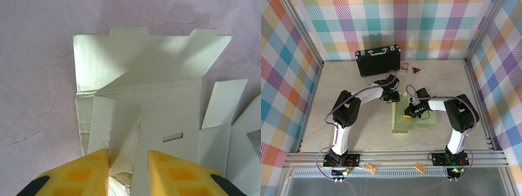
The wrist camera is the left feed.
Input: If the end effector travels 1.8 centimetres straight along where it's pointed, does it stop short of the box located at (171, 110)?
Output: Yes.
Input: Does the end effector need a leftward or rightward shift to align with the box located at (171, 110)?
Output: Easy: right.
